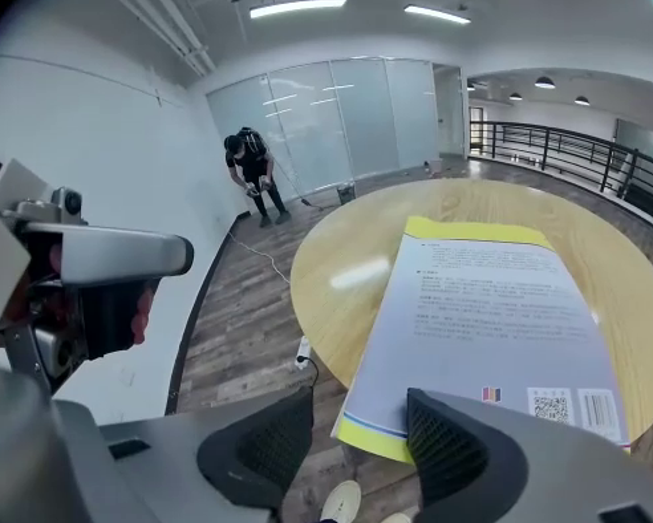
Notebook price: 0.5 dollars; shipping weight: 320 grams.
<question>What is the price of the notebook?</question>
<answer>0.5 dollars</answer>
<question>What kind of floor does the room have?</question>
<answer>The floor is made of greyish-brown wood-look planks.</answer>
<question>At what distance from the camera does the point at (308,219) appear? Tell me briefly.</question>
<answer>The point at (308,219) appears at a camera distance of 2.77 m.</answer>
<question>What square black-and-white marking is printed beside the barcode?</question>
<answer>a QR code</answer>
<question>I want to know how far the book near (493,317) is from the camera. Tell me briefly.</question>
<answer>Measured from the camera, the book near (493,317) is 0.11 m away.</answer>
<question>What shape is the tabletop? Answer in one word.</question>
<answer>Round</answer>
